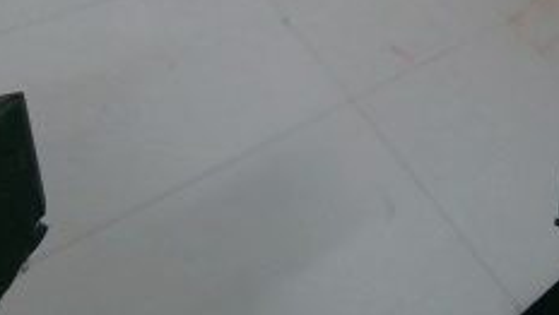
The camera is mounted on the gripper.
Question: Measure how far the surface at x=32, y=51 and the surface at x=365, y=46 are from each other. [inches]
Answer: 5.6 in

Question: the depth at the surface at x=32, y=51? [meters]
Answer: 0.200 m

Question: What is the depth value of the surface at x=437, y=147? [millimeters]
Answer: 227 mm

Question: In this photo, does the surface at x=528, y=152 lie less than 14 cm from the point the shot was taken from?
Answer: Nope

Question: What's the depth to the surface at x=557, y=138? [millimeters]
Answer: 247 mm

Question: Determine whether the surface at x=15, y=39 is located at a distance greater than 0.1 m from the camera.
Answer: Yep

